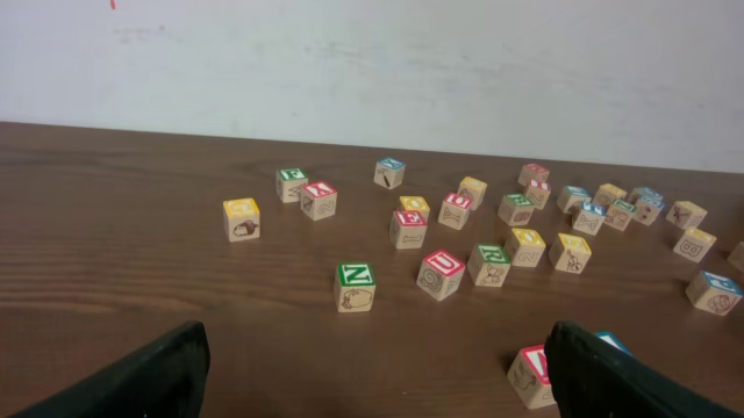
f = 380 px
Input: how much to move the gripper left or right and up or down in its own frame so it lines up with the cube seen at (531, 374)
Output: 11.0 centimeters right and 14.6 centimeters down
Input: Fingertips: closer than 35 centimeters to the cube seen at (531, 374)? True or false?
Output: true
